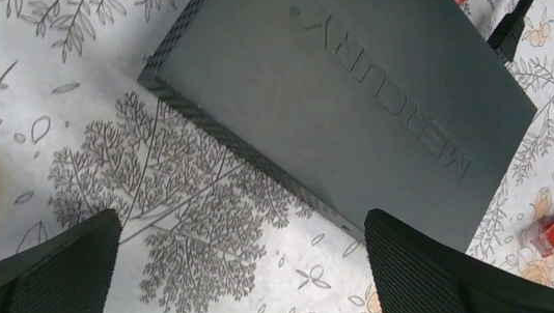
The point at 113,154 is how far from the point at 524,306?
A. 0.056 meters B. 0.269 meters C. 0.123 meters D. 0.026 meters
C
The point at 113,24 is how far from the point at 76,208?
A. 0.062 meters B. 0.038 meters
A
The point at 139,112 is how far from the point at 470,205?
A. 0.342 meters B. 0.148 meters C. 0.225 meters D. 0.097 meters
B
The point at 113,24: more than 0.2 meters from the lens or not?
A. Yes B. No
B
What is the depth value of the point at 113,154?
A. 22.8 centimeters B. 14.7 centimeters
B
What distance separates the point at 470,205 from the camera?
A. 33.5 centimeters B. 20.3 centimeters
B
